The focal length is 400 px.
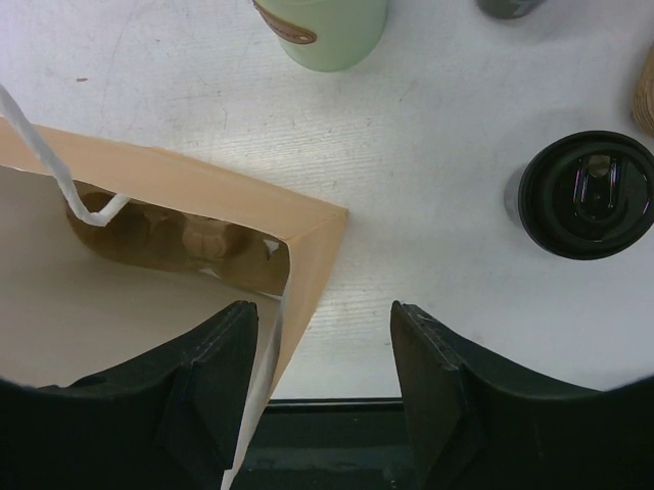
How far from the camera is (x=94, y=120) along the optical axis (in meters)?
0.410

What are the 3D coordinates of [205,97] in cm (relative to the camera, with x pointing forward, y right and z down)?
(39.4, -11.7, -14.4)

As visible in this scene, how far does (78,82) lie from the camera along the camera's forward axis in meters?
0.408

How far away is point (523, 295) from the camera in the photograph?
378 mm

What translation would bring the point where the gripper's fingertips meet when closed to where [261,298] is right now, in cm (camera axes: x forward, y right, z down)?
(21.6, -5.5, 3.1)

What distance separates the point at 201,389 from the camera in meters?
0.088

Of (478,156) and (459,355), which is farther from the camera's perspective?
(478,156)

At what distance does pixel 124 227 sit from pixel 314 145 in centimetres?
18.6

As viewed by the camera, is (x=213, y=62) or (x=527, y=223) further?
(x=213, y=62)

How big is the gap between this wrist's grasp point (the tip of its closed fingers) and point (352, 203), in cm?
24.7

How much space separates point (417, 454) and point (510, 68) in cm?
35.4

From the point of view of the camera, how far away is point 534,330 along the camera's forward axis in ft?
1.248

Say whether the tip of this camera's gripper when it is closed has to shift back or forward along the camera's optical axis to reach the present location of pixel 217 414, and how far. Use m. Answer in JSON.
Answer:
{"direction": "back", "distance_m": 0.049}

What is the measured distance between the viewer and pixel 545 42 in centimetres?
35.1

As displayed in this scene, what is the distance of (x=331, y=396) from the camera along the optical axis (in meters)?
0.413

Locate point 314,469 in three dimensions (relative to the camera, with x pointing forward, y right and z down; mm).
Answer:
(425, -11, 240)

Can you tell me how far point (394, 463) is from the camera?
1.355 feet

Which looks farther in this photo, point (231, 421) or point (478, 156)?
point (478, 156)

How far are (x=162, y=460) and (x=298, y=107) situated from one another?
357 mm

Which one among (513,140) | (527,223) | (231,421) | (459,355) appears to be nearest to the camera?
(459,355)

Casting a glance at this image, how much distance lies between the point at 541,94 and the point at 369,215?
187mm

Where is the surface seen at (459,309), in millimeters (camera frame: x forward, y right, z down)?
(387, 130, 64)

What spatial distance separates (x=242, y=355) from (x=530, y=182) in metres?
0.238

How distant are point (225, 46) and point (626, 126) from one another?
0.374 meters

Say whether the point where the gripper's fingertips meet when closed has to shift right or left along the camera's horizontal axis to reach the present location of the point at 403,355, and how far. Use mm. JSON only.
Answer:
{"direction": "right", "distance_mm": 29}

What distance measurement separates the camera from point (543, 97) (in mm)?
356

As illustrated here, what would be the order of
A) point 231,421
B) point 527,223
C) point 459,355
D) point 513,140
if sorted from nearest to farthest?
1. point 459,355
2. point 231,421
3. point 527,223
4. point 513,140
